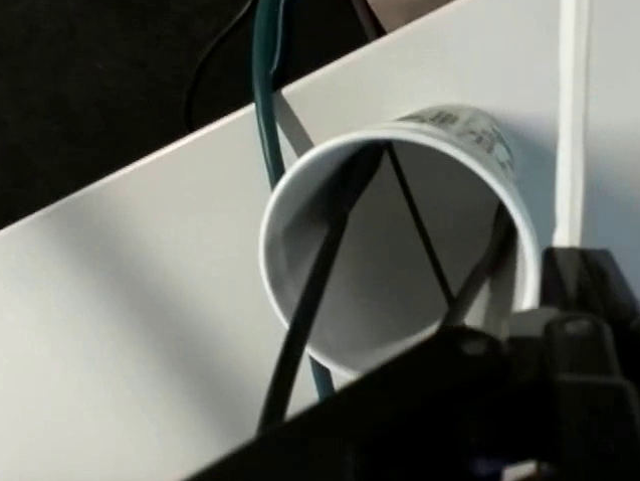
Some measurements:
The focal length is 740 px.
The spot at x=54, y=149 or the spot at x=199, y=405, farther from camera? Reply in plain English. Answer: The more distant is the spot at x=54, y=149.
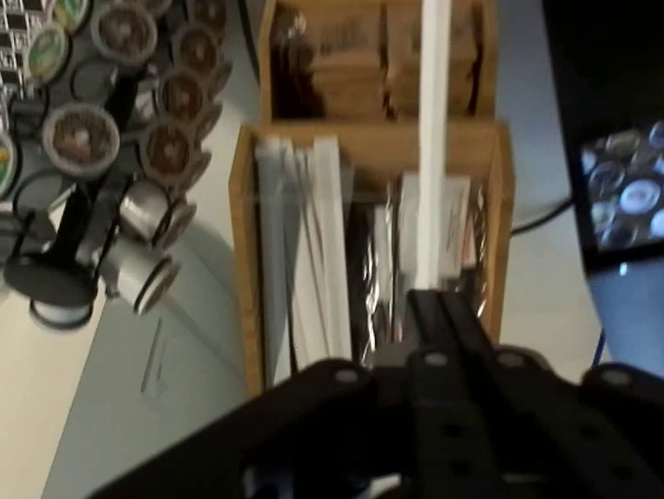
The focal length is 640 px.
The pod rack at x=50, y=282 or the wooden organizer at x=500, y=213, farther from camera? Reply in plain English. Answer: The more distant is the pod rack.
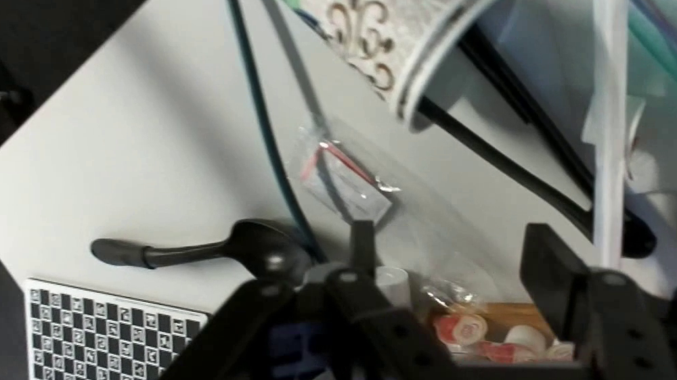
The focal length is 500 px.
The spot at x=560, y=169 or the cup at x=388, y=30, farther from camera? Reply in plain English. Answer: The more distant is the spot at x=560, y=169.
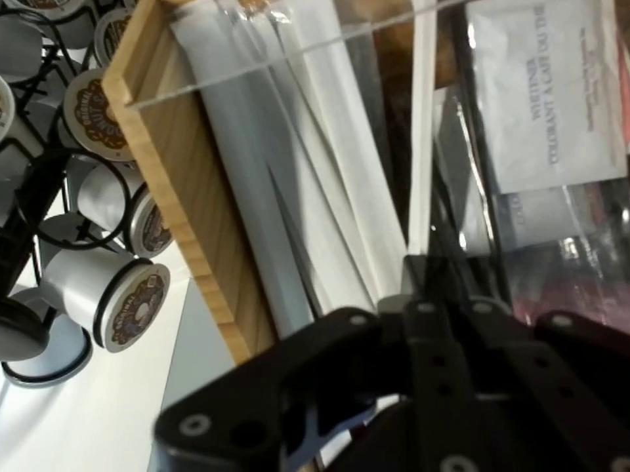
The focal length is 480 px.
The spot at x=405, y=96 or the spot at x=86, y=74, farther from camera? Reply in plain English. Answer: The more distant is the spot at x=86, y=74.
